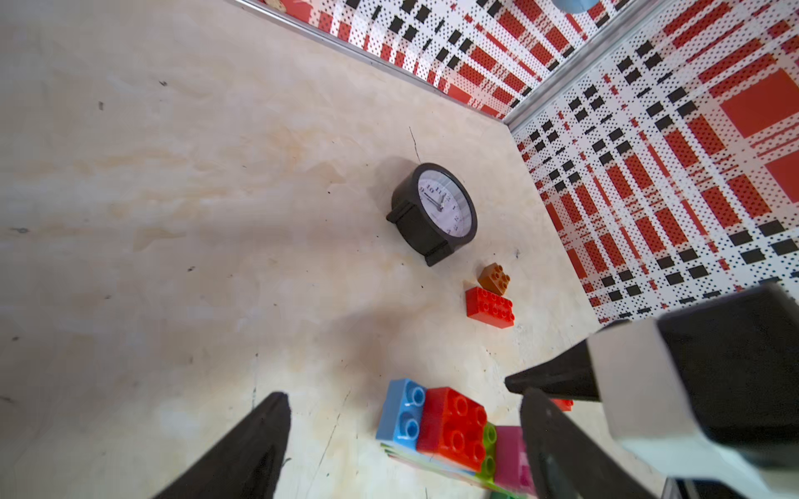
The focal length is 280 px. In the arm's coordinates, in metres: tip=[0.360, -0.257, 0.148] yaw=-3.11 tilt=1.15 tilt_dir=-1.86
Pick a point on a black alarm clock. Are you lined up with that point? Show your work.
Black alarm clock: at (434, 215)
Spot straight below the gripper: (285, 423)
Error right in the image: about 0.117 m
Error up in the image: about 0.199 m
Image right, in the arm's axes = (cos(yaw), sin(yaw)) = (cos(-3.11), sin(-3.11)) = (-1.000, -0.032)
Image up, in the arm's axes = (-sin(yaw), cos(yaw)) = (0.032, -1.000)
Move = error right * image right + error up * image up = 0.117 * (-1.000, -0.032) + 0.199 * (0.032, -1.000) = (-0.111, -0.203) m
Target = tip + move = (0.360, -0.257) + (-0.111, -0.203) = (0.249, -0.460) m
Length of the move = sqrt((-0.111)^2 + (-0.203)^2) = 0.231 m
Lined up (within 0.02 m)? 0.231 >= 0.02, so no
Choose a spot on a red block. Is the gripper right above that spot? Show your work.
Red block: at (453, 416)
Spot straight below the gripper: (285, 423)
Error right in the image: about 0.067 m
Error up in the image: about 0.001 m
Image right, in the arm's axes = (cos(yaw), sin(yaw)) = (cos(-3.11), sin(-3.11)) = (-1.000, -0.032)
Image up, in the arm's axes = (-sin(yaw), cos(yaw)) = (0.032, -1.000)
Move = error right * image right + error up * image up = 0.067 * (-1.000, -0.032) + 0.001 * (0.032, -1.000) = (-0.067, -0.003) m
Target = tip + move = (0.360, -0.257) + (-0.067, -0.003) = (0.293, -0.260) m
Length of the move = sqrt((-0.067)^2 + (-0.003)^2) = 0.067 m
Lined up (within 0.02 m)? 0.067 >= 0.02, so no
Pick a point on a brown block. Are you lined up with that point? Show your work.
Brown block: at (492, 279)
Spot straight below the gripper: (285, 423)
Error right in the image: about 0.222 m
Error up in the image: about 0.155 m
Image right, in the arm's axes = (cos(yaw), sin(yaw)) = (cos(-3.11), sin(-3.11)) = (-1.000, -0.032)
Image up, in the arm's axes = (-sin(yaw), cos(yaw)) = (0.032, -1.000)
Move = error right * image right + error up * image up = 0.222 * (-1.000, -0.032) + 0.155 * (0.032, -1.000) = (-0.217, -0.162) m
Target = tip + move = (0.360, -0.257) + (-0.217, -0.162) = (0.143, -0.419) m
Length of the move = sqrt((-0.217)^2 + (-0.162)^2) = 0.271 m
Lined up (within 0.02 m)? 0.271 >= 0.02, so no
